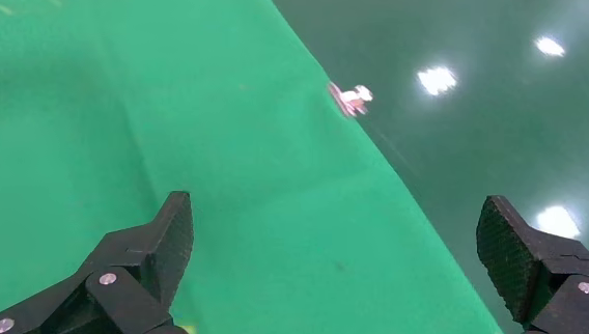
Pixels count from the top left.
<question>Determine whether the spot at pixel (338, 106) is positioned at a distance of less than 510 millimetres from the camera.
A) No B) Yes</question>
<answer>A</answer>
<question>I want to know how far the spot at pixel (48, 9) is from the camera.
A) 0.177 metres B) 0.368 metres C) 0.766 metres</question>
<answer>C</answer>
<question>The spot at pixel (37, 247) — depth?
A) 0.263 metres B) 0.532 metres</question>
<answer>B</answer>
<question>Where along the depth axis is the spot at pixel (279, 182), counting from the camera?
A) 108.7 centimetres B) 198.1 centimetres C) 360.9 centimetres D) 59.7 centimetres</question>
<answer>D</answer>
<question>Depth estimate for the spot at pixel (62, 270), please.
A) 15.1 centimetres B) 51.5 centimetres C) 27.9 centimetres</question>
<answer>B</answer>
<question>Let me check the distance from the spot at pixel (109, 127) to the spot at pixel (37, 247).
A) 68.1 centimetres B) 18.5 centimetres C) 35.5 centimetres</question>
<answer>B</answer>
